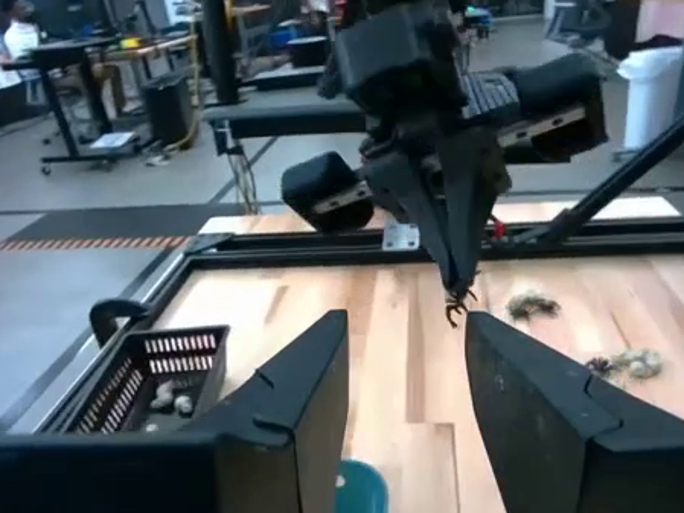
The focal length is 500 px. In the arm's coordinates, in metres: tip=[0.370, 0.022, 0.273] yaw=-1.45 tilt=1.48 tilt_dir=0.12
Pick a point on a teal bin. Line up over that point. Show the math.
Teal bin: at (361, 484)
Spot straight below the gripper: below the image
Error right in the image ≈ -0.032 m
Error up in the image ≈ 0.146 m
Image right, in the arm's axes = (cos(yaw), sin(yaw)) = (cos(-1.45), sin(-1.45)) = (0.121, -0.993)
Image up, in the arm's axes = (-sin(yaw), cos(yaw)) = (0.993, 0.121)
Move = error right · image right + error up · image up = -0.032 · (0.121, -0.993) + 0.146 · (0.993, 0.121) = (0.141, 0.049) m
Target = tip + move = (0.370, 0.022) + (0.141, 0.049) = (0.511, 0.071) m
Distance to move = √(0.141² + 0.049²) = 0.149 m
Lined up before the move (within 0.02 m)? 0.149 ≥ 0.02, so no
